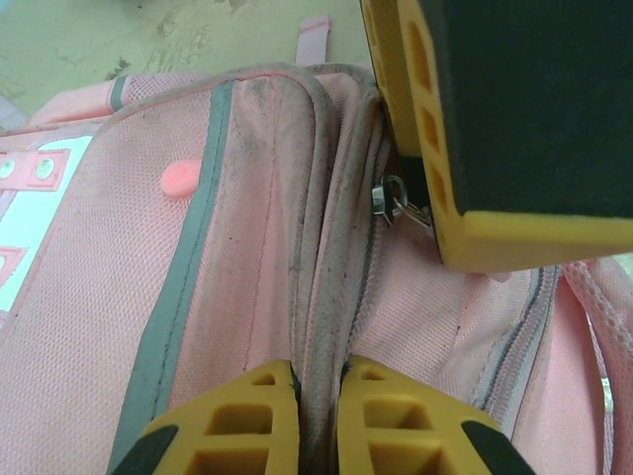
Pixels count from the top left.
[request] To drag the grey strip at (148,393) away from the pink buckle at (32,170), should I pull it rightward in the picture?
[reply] yes
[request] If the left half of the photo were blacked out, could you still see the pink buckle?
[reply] no
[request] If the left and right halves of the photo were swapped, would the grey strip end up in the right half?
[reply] yes
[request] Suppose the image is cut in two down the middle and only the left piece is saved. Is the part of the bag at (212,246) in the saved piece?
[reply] yes
